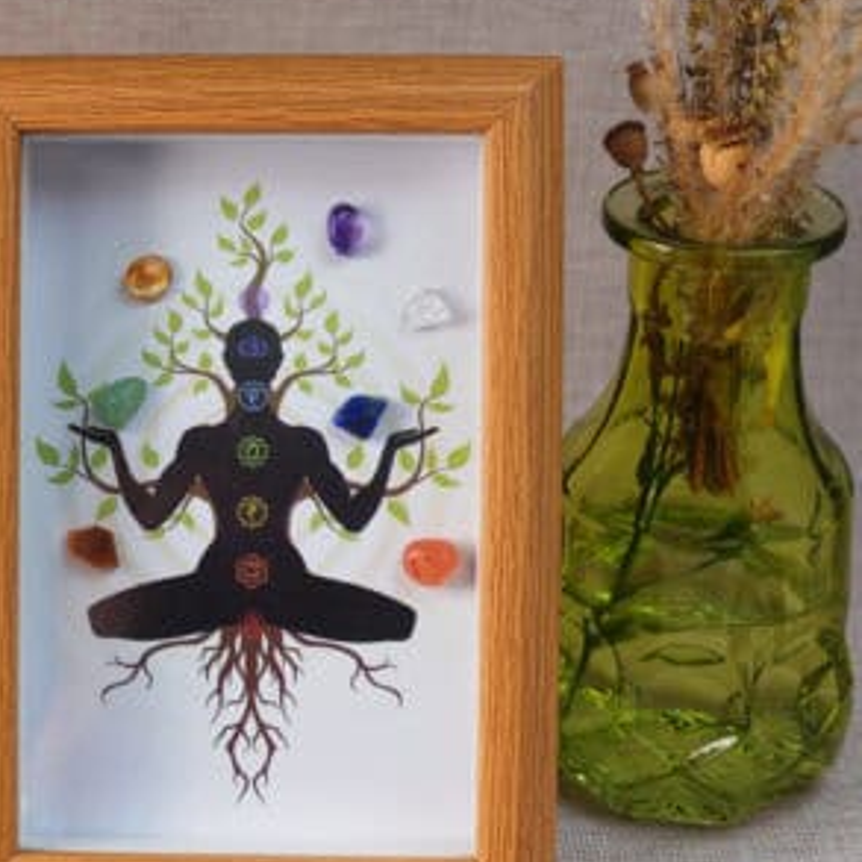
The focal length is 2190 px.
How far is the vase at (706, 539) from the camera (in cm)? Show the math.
Edges: (657, 175), (649, 821)
Actual size: about 14.7 cm
Size in the image = sqrt((657 - 649)^2 + (821 - 175)^2) = 646 px
Distance from the camera = focal length * actual size / size in the image = 2190 * 14.7 / 646 = 49.8 cm
